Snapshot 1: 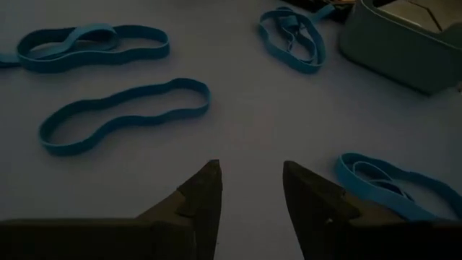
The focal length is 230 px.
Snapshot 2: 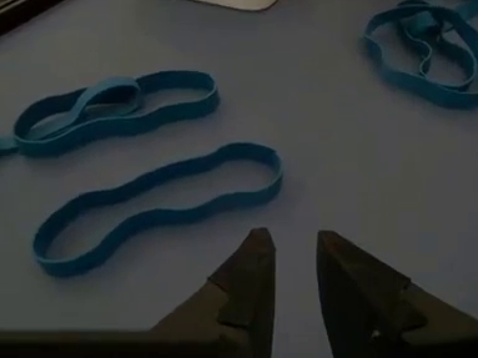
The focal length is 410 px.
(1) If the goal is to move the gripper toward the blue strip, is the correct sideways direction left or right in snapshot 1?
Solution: left
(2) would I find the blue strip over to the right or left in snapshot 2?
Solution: right
